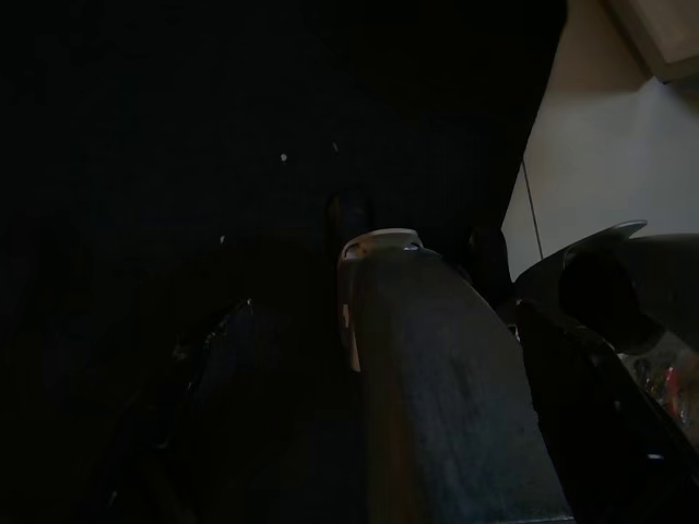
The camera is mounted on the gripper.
How far is the spot at pixel column 213, row 391 from me, looking through this camera? In centimetres, please. Roughly is fine. Reply in plain English.
8 cm.
Depth estimate for the spot at pixel column 545, row 190, please. In centimetres, please. Roughly is fine. Reply in plain English.
The camera is 65 cm from the spot at pixel column 545, row 190.
Guess how far the spot at pixel column 363, row 189 is from the lens. In centimetres, please. Roughly is fine. Reply in plain English.
It's 59 cm away.
